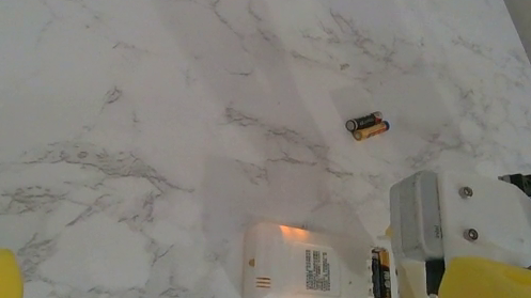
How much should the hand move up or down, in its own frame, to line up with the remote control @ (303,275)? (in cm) down 13.5 centimeters
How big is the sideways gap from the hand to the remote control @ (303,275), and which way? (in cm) right 4.7 centimeters
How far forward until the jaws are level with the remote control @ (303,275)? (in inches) 5.0 inches
